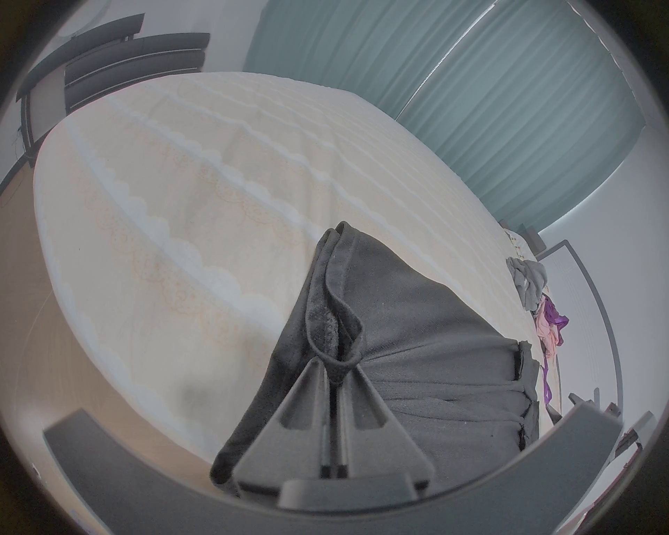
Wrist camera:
The point at (170, 292) lies at roughly 3.0 in from the camera.
When the point at (186, 239) and the point at (241, 171) are compared by distance to the camera, the closer is the point at (186, 239).
A string stretched from the point at (218, 396) to the point at (227, 115) would measure 11.5 in.
Seen from the camera, the point at (295, 105) lies at a depth of 11.1 in.
The point at (170, 292) and the point at (186, 239) are 1.4 in apart.
